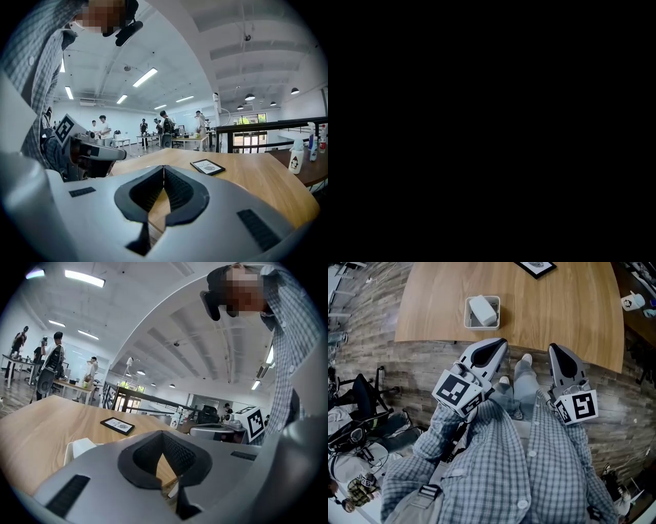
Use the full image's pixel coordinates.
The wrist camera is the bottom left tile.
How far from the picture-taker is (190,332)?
232.8 centimetres

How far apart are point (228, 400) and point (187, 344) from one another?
4282 millimetres

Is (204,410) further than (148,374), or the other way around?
(148,374)

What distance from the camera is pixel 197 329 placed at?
6.763 feet

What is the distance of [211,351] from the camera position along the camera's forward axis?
281.2 cm

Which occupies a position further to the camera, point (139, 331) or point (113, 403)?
point (139, 331)

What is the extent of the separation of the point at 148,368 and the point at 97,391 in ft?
13.510

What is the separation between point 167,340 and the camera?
316.7 cm

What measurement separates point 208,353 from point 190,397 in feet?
11.461

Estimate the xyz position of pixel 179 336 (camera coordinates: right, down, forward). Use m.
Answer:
(0.696, -2.294, 2.712)

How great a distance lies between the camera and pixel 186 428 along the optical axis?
3.176 feet

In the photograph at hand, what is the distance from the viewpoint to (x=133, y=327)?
2665 mm

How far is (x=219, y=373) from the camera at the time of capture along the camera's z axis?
4.201 m

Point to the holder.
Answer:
[78,449]

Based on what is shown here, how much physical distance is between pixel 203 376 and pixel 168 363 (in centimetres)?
277.5

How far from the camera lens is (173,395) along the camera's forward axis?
6.090 metres

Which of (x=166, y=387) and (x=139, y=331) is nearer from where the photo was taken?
(x=139, y=331)

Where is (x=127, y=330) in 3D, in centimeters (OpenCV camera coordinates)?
(-168.9, -296.3, 289.1)
